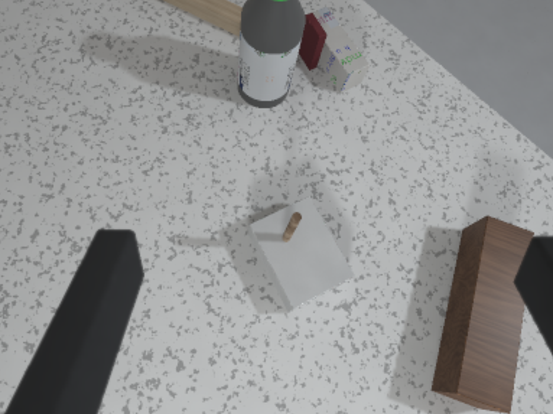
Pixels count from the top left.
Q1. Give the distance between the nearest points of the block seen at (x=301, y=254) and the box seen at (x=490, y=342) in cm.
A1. 10 centimeters.

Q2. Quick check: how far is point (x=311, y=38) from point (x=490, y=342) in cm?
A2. 33 centimeters.

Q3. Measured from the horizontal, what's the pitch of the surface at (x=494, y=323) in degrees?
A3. 0 deg.

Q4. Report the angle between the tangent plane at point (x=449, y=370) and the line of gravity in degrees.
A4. 0 deg.

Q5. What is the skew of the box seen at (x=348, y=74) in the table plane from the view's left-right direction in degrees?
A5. 59 deg.

